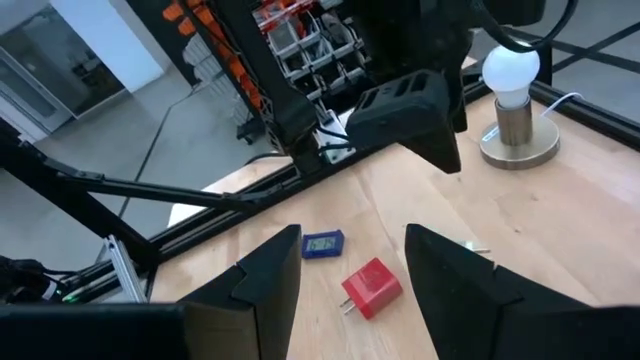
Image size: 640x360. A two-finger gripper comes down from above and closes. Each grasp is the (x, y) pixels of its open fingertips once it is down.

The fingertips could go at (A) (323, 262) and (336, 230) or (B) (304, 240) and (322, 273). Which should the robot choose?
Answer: A

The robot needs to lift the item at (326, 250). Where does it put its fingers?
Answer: [[318, 230], [336, 264]]

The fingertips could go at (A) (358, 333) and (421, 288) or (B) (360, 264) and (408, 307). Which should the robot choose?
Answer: B

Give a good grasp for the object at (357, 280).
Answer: [[349, 311], [398, 270]]

